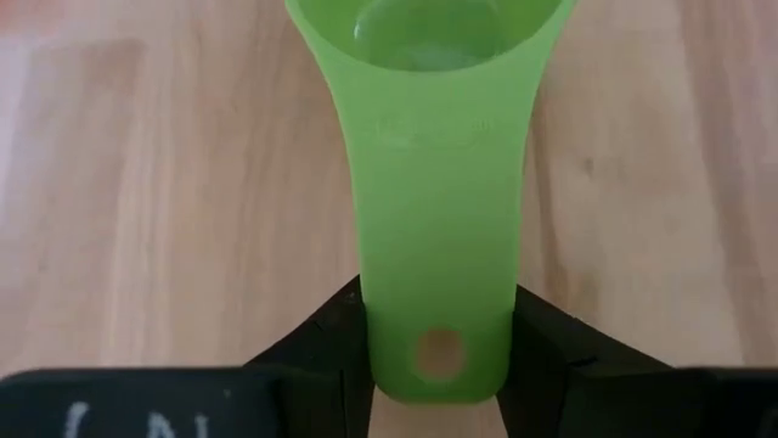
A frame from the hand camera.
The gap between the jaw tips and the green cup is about 5.0cm.
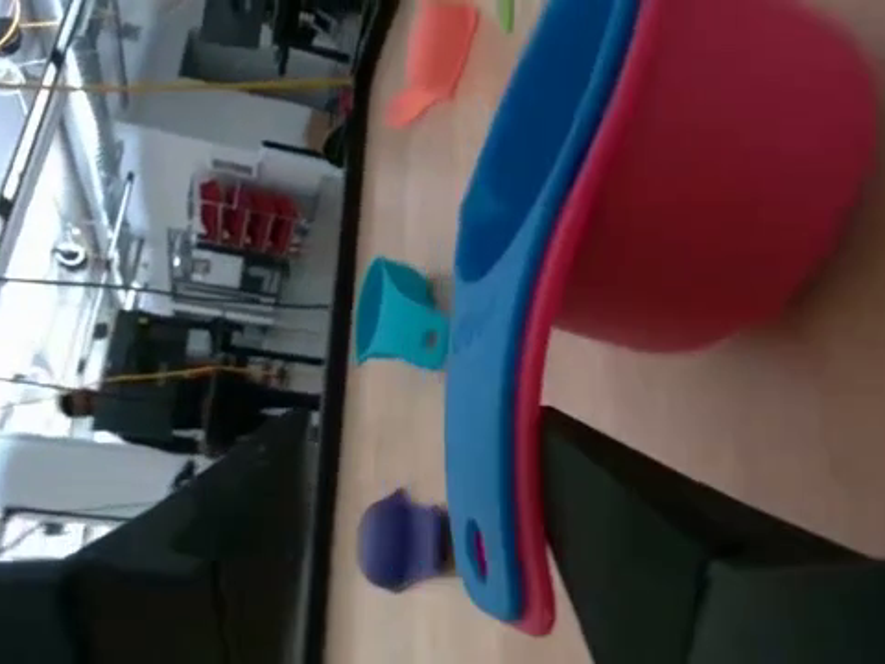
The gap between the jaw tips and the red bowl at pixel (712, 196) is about 6.4cm.
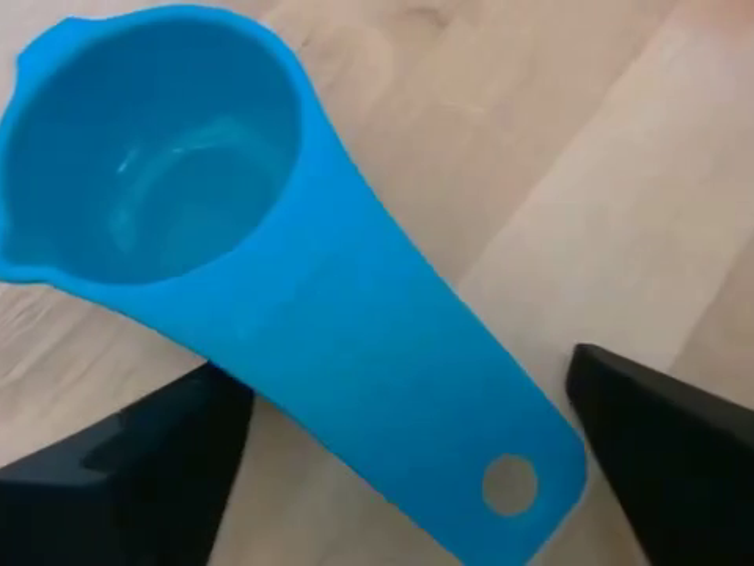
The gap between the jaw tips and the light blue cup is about 5.9cm.
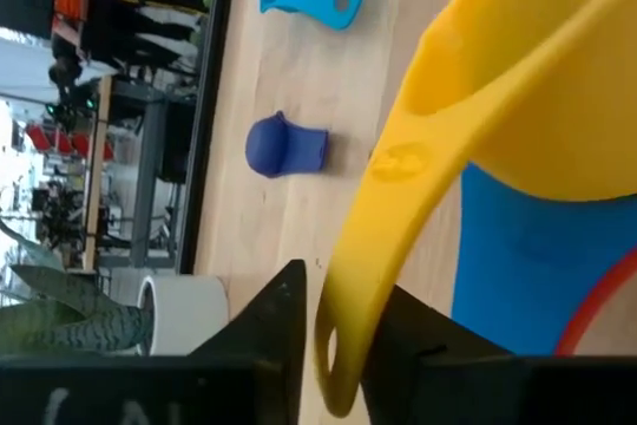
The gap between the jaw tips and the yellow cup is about 7.0cm.
